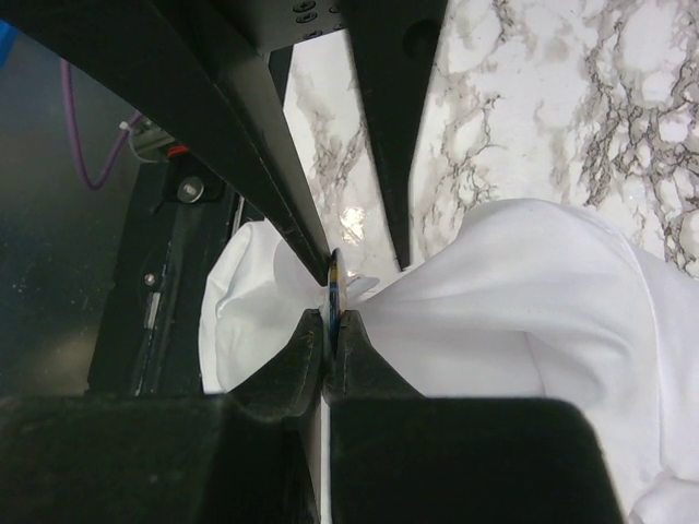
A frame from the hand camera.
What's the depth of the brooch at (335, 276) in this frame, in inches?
around 5.5 inches
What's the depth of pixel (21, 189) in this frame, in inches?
around 20.3 inches
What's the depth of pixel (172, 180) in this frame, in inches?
around 18.1 inches
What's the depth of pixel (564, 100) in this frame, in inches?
around 15.1 inches
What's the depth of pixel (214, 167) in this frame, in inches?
around 3.9 inches
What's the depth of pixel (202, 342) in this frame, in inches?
around 14.9 inches
